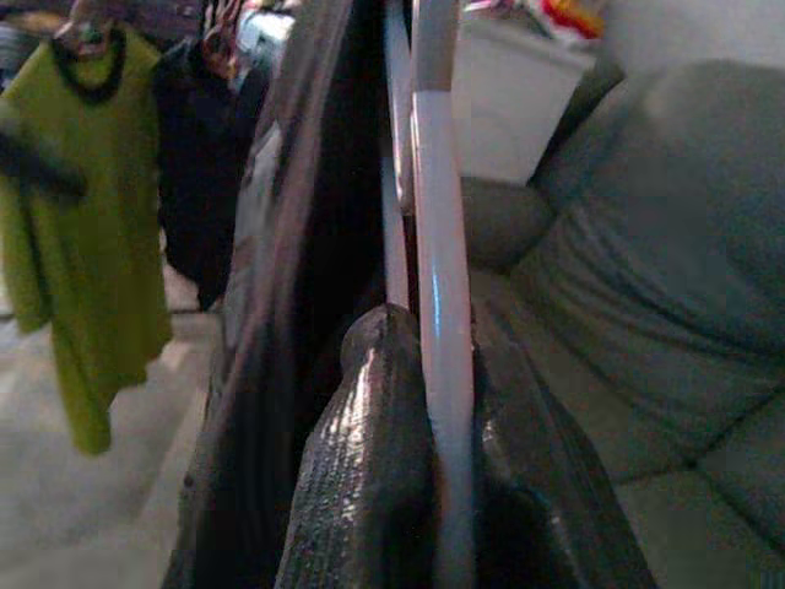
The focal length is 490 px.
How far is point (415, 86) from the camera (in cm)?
7.6
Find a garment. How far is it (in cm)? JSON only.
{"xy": [61, 92], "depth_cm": 58.4}
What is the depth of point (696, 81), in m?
0.863
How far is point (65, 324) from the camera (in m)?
0.632
